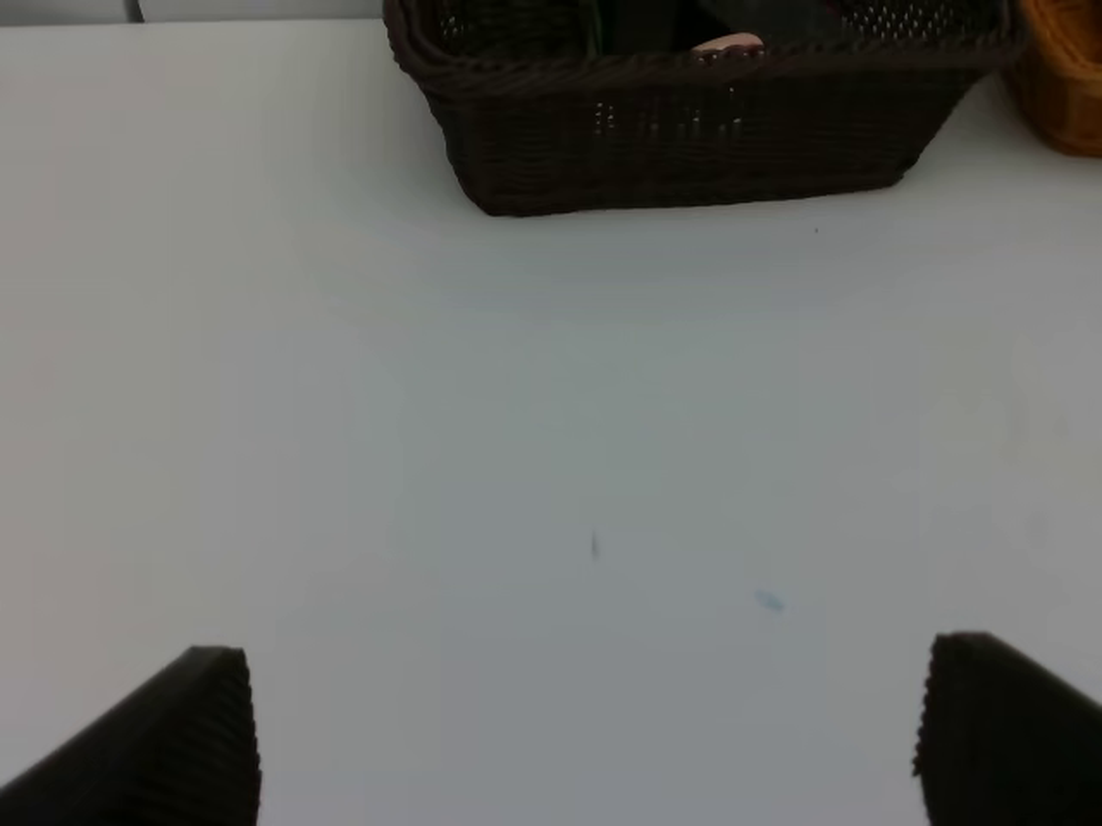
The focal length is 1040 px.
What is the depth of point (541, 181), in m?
0.51
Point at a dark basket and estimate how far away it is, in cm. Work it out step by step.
Position in the image: (689, 129)
Edges: (429, 108), (954, 108)
Size in the image = 954 - 429 = 525 px
True size ≈ 25.0 cm
Distance = focal length × true size / size in the image = 1040 × 25.0 / 525 = 49.5 cm
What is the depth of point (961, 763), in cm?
11.2
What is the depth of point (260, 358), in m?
0.48
